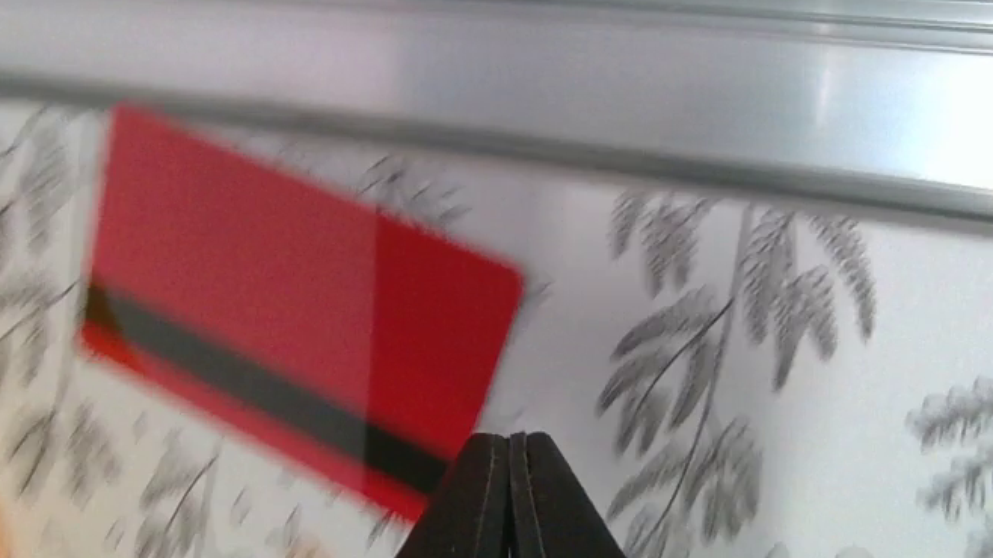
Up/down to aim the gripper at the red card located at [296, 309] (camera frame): Up.
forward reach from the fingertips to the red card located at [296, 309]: 2.6 cm.
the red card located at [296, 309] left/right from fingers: 4.0 cm to the left.
